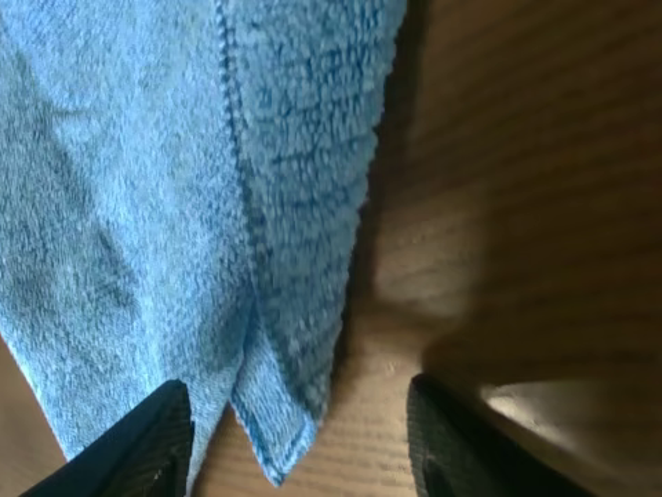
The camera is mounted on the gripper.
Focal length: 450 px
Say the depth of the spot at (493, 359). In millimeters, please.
Approximately 84 mm.
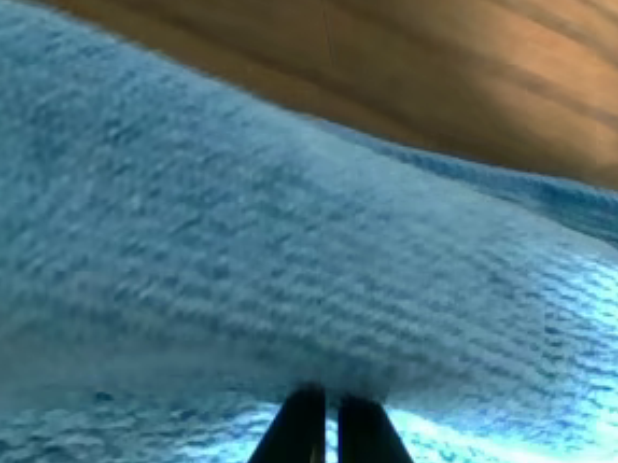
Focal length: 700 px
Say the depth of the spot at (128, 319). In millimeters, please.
Approximately 93 mm.
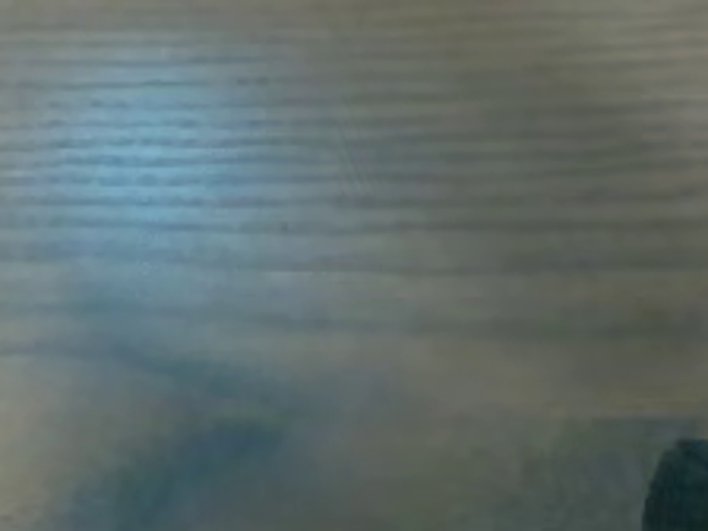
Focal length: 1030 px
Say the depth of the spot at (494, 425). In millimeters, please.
Approximately 203 mm.
